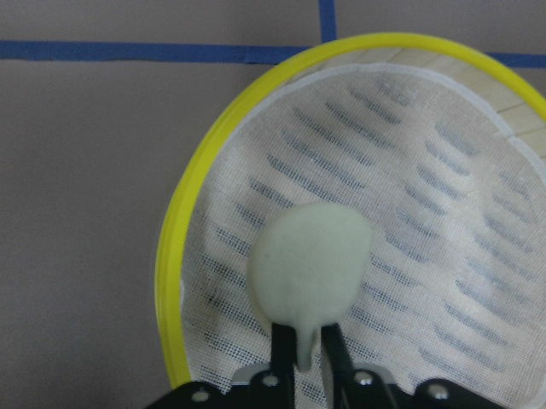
Question: Check whether the distance from the camera to the spot at pixel (287, 109) is below 10 cm. Yes or no?
Answer: no

Question: Check whether the distance from the camera to the bun at (312, 263) is below 12 cm. Yes or no?
Answer: no

Question: Check whether the distance from the camera to the spot at pixel (78, 62) is below 9 cm. Yes or no?
Answer: no

